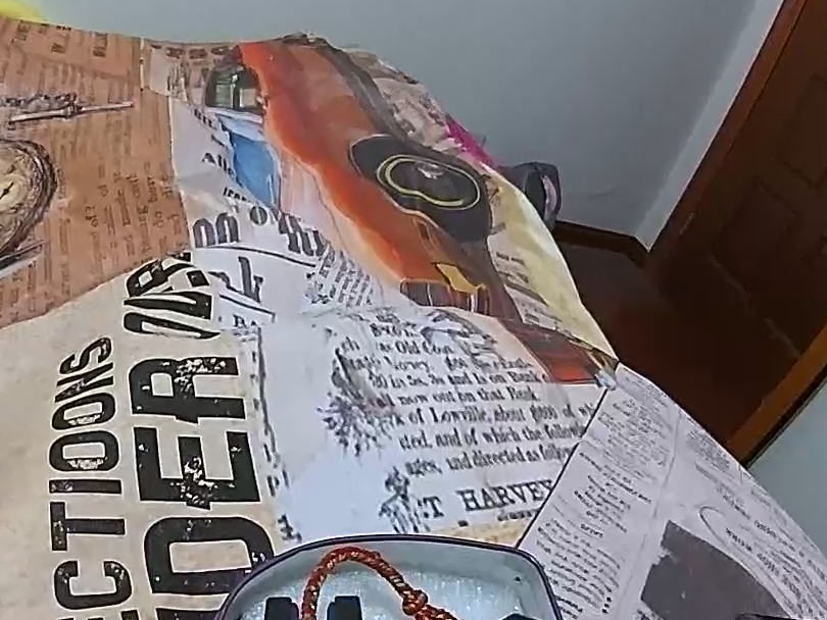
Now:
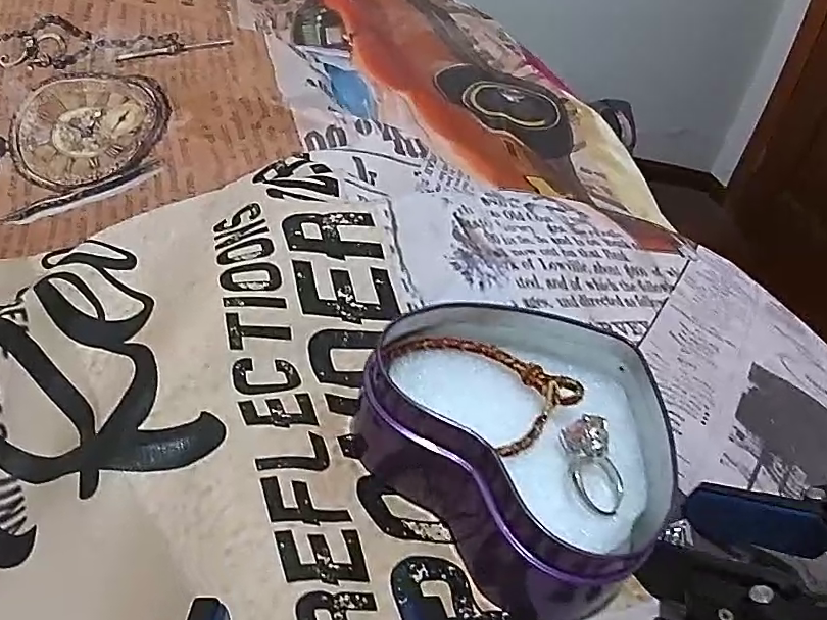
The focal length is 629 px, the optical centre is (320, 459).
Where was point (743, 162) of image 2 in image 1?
[670, 225]
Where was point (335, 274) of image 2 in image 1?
[184, 443]
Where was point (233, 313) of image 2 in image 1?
[59, 502]
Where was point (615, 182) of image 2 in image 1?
[533, 267]
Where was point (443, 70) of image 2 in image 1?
[359, 141]
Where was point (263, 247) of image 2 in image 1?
[104, 408]
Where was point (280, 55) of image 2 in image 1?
[181, 124]
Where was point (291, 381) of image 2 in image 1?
[120, 591]
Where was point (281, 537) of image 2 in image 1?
out of view
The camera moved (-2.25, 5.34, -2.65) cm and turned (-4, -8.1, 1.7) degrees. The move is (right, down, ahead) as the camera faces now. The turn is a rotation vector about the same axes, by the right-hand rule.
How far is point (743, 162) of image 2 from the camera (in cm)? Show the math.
Same point in image 1: (670, 225)
Lens distortion: too large to triangulate
Depth ≈ 159.8 cm
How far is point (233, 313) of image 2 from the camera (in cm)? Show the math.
Same point in image 1: (59, 502)
Lens distortion: too large to triangulate
Depth ≈ 21.6 cm
